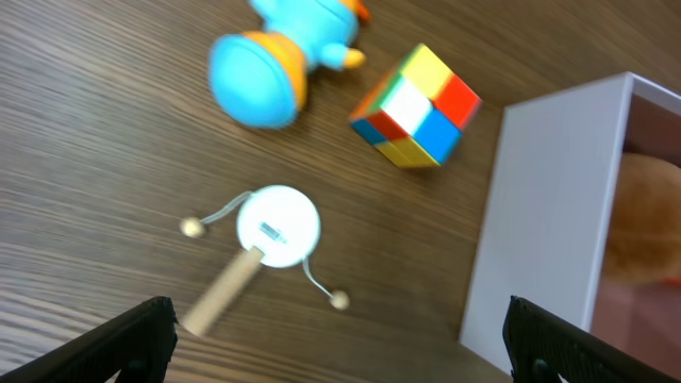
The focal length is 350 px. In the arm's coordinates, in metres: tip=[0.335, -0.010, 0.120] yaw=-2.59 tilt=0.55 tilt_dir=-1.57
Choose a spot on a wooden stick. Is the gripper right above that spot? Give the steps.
Wooden stick: at (232, 280)
Spot straight below the gripper: (277, 248)
Error right in the image ≈ -0.026 m
Error up in the image ≈ -0.018 m
Image right, in the arm's axes = (cos(yaw), sin(yaw)) = (cos(-2.59), sin(-2.59)) = (-0.852, -0.524)
Image up, in the arm's axes = (-sin(yaw), cos(yaw)) = (0.524, -0.852)
Move = error right * image right + error up * image up = -0.026 * (-0.852, -0.524) + (-0.018) * (0.524, -0.852) = (0.013, 0.029) m
Target = tip + move = (0.335, -0.010) + (0.013, 0.029) = (0.348, 0.019) m
Distance to move = sqrt(0.013^2 + 0.029^2) = 0.032 m
Lined up (within 0.02 m)? 0.032 >= 0.02, so no
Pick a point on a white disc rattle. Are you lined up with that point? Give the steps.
White disc rattle: at (278, 221)
Spot straight below the gripper: (277, 248)
Error right in the image ≈ 0.001 m
Error up in the image ≈ 0.016 m
Image right, in the arm's axes = (cos(yaw), sin(yaw)) = (cos(-2.59), sin(-2.59)) = (-0.852, -0.524)
Image up, in the arm's axes = (-sin(yaw), cos(yaw)) = (0.524, -0.852)
Move = error right * image right + error up * image up = 0.001 * (-0.852, -0.524) + 0.016 * (0.524, -0.852) = (0.008, -0.014) m
Target = tip + move = (0.335, -0.010) + (0.008, -0.014) = (0.343, -0.024) m
Distance to move = sqrt(0.008^2 + (-0.014)^2) = 0.016 m
Lined up (within 0.02 m)? 0.016 < 0.02, so yes
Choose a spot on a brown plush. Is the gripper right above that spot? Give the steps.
Brown plush: at (642, 261)
Spot straight below the gripper: (277, 248)
Error right in the image ≈ 0.222 m
Error up in the image ≈ -0.009 m
Image right, in the arm's axes = (cos(yaw), sin(yaw)) = (cos(-2.59), sin(-2.59)) = (-0.852, -0.524)
Image up, in the arm's axes = (-sin(yaw), cos(yaw)) = (0.524, -0.852)
Move = error right * image right + error up * image up = 0.222 * (-0.852, -0.524) + (-0.009) * (0.524, -0.852) = (-0.194, -0.109) m
Target = tip + move = (0.335, -0.010) + (-0.194, -0.109) = (0.141, -0.119) m
Distance to move = sqrt((-0.194)^2 + (-0.109)^2) = 0.223 m
Lined up (within 0.02 m)? 0.223 >= 0.02, so no
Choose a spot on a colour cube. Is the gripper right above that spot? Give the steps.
Colour cube: at (412, 115)
Spot straight below the gripper: (277, 248)
Error right in the image ≈ 0.069 m
Error up in the image ≈ 0.078 m
Image right, in the arm's axes = (cos(yaw), sin(yaw)) = (cos(-2.59), sin(-2.59)) = (-0.852, -0.524)
Image up, in the arm's axes = (-sin(yaw), cos(yaw)) = (0.524, -0.852)
Move = error right * image right + error up * image up = 0.069 * (-0.852, -0.524) + 0.078 * (0.524, -0.852) = (-0.018, -0.103) m
Target = tip + move = (0.335, -0.010) + (-0.018, -0.103) = (0.317, -0.113) m
Distance to move = sqrt((-0.018)^2 + (-0.103)^2) = 0.105 m
Lined up (within 0.02 m)? 0.105 >= 0.02, so no
